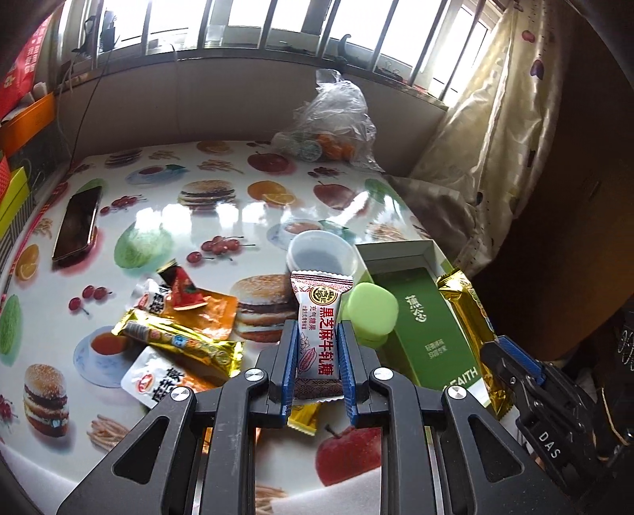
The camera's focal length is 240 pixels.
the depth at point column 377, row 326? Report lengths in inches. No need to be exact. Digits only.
8
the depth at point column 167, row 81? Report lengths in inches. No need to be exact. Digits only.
14
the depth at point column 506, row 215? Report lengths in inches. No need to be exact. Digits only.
21
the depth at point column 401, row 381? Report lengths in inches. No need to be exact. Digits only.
3
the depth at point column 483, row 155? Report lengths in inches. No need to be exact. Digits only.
20
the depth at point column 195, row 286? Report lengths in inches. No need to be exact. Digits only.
9
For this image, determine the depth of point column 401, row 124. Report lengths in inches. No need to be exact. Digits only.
24
